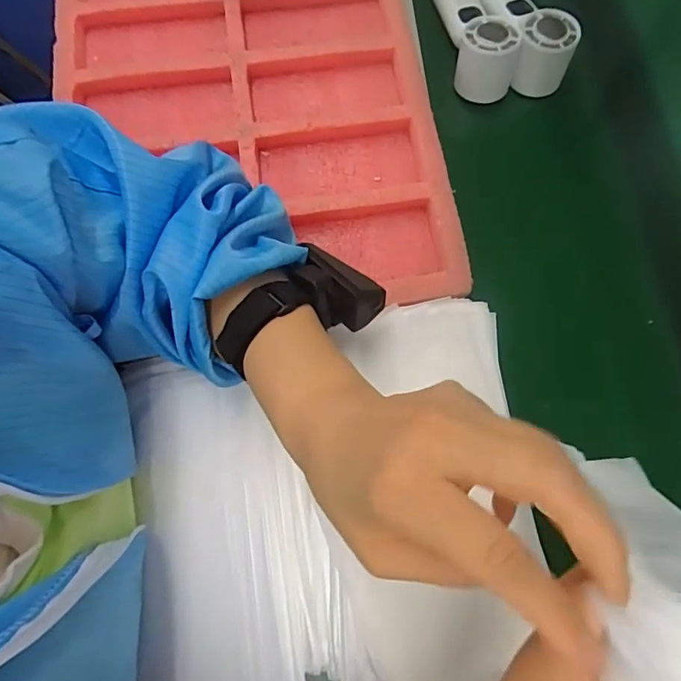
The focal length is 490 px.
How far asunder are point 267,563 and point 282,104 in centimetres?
38.8

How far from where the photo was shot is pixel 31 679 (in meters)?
0.225

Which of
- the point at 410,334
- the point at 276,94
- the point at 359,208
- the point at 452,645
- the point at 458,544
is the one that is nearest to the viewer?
the point at 458,544

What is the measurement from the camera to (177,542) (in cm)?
37.2

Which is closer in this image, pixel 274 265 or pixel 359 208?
pixel 274 265

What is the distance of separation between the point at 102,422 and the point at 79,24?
1.285 ft

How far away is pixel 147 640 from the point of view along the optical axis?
1.157 feet

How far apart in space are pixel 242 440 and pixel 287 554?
0.287ft

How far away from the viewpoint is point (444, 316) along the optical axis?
36.7 centimetres

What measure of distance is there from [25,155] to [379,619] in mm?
323

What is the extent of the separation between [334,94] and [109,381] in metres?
0.322

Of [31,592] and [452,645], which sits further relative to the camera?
[452,645]

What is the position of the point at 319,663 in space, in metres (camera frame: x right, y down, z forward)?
(-0.012, 0.208, 0.335)

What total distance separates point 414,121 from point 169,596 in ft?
1.387

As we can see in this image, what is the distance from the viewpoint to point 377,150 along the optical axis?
43.1 cm

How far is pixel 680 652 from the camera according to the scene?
0.541 feet

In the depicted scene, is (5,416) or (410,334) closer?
(5,416)

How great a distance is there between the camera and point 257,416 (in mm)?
382

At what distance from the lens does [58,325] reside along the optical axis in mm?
244

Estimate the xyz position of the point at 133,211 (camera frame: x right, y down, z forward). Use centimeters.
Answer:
(-11.7, -7.5, 28.0)

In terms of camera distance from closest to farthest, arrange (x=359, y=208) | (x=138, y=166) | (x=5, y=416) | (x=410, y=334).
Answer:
(x=5, y=416) → (x=138, y=166) → (x=410, y=334) → (x=359, y=208)

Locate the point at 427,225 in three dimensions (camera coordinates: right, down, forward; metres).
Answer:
(0.075, -0.099, 0.408)

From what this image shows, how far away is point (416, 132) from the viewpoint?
42.8cm
